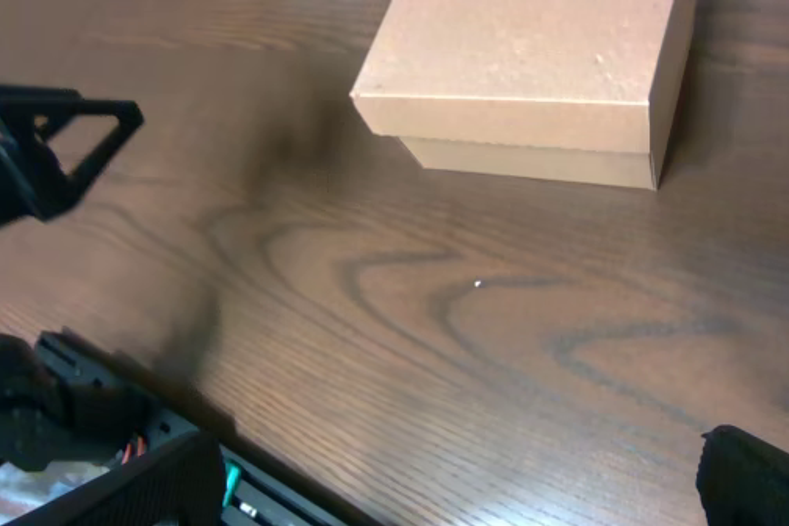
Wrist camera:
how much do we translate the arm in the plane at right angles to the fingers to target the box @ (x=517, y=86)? Needs 3 cm right and 5 cm up to point at the box.
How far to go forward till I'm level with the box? 24 cm forward.
